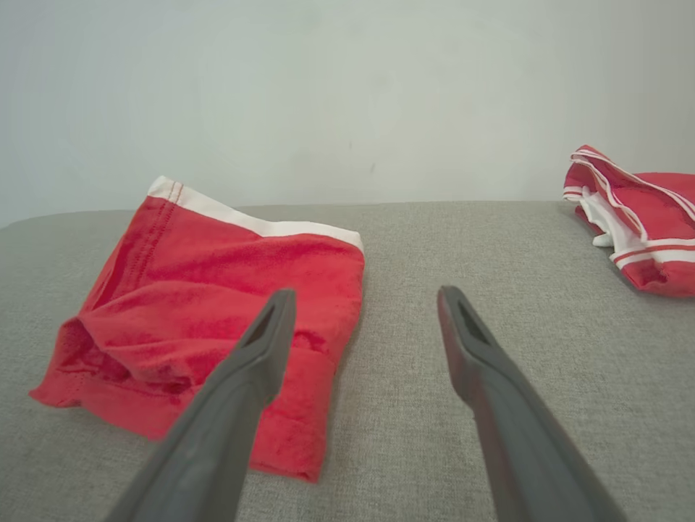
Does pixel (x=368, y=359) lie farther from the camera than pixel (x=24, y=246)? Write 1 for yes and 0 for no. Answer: 0
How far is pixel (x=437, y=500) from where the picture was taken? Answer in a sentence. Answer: The z-distance from the camera to pixel (x=437, y=500) is 14.0 centimeters.
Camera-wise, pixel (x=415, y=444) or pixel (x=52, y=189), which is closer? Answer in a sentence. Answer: Between pixel (x=415, y=444) and pixel (x=52, y=189), the one more in the foreground is pixel (x=415, y=444).
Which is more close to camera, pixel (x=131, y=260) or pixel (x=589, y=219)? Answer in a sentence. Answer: Comparing how far pixel (x=131, y=260) and pixel (x=589, y=219) are from the camera, the nearer is pixel (x=131, y=260).
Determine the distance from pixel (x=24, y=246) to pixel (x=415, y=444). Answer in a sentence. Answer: Pixel (x=24, y=246) and pixel (x=415, y=444) sit about 44.8 centimeters from each other.
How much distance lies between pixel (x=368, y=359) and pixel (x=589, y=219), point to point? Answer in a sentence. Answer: The distance separating pixel (x=368, y=359) and pixel (x=589, y=219) is roughly 25.1 centimeters.
